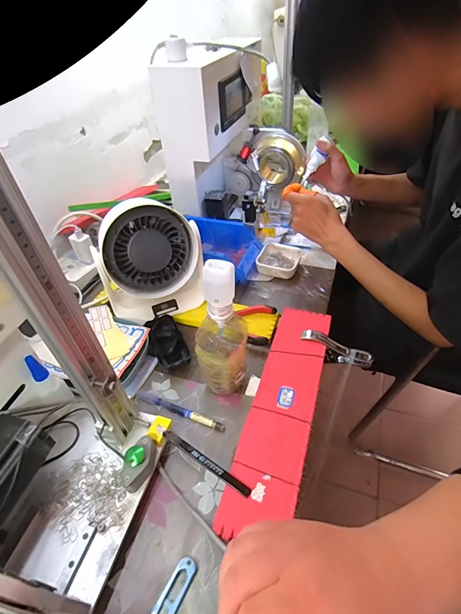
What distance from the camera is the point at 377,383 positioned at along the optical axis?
119.9 cm

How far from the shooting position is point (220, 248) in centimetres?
71.2

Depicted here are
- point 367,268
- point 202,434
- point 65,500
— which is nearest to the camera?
point 65,500

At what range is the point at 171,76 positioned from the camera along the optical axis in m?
0.57

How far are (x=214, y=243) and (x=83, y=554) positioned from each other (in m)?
0.54

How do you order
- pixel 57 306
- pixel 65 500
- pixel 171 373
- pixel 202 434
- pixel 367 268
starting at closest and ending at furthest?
pixel 57 306
pixel 65 500
pixel 202 434
pixel 171 373
pixel 367 268

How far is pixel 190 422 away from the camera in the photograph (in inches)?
18.83

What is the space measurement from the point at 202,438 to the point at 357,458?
78.2cm

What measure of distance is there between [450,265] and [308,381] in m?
0.27

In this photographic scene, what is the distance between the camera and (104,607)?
0.34 meters

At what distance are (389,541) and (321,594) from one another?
2.78 inches

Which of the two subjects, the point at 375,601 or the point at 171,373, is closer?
the point at 375,601

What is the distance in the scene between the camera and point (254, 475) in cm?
40.0

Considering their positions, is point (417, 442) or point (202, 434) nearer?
point (202, 434)

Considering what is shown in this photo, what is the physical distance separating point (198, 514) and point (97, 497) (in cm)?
11.9

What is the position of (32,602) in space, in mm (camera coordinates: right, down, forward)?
(-135, 202, 234)

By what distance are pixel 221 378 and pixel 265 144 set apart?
522 millimetres

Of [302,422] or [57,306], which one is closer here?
[57,306]

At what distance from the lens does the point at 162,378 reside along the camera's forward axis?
0.54 meters

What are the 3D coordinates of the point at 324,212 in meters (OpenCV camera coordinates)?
(0.170, -0.172, 0.621)

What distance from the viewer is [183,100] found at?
1.960 feet

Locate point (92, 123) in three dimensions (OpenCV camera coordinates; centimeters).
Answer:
(-32.4, -43.1, 80.3)

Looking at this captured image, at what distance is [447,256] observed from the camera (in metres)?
0.51
